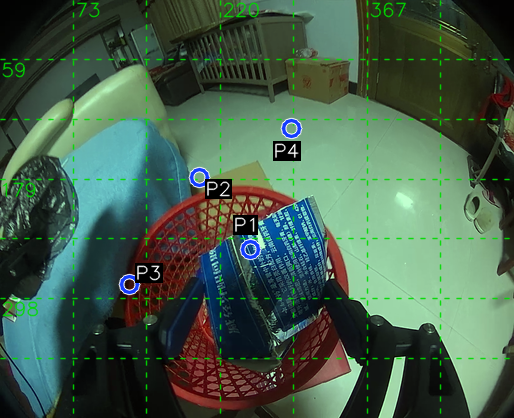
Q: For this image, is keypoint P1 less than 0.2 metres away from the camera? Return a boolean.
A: true
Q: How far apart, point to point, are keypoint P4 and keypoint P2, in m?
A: 0.71
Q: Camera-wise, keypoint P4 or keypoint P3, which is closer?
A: keypoint P3
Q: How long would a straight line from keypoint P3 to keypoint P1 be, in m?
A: 0.18
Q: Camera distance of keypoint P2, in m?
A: 1.15
